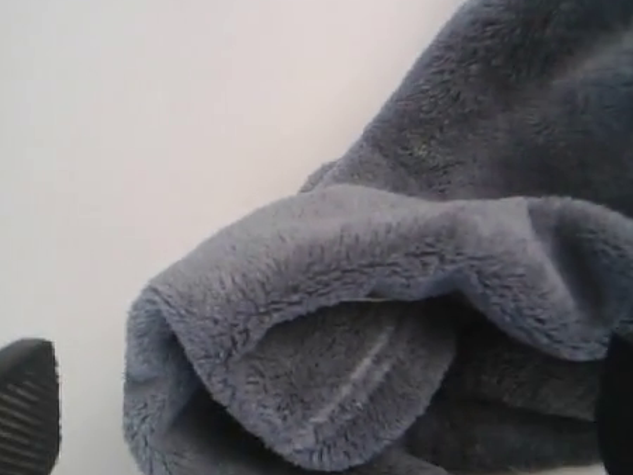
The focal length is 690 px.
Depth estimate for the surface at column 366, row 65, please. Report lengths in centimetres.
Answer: About 30.7 centimetres
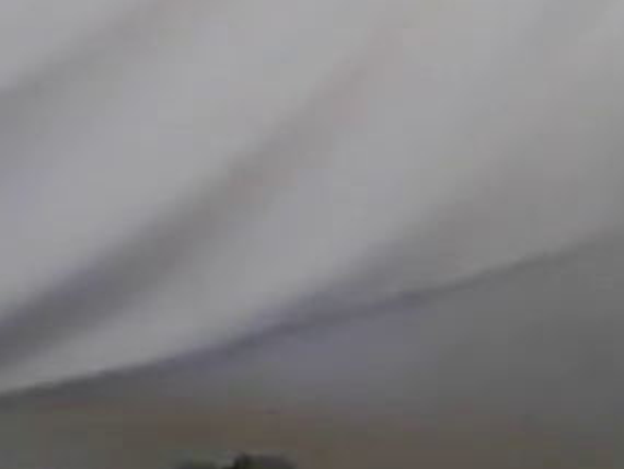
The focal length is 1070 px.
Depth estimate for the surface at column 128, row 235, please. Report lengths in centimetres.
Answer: About 111.8 centimetres
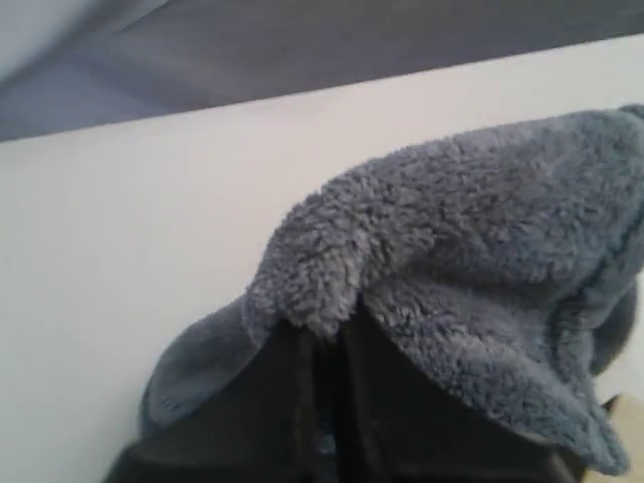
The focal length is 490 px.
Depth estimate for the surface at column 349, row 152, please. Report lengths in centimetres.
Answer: About 38.0 centimetres
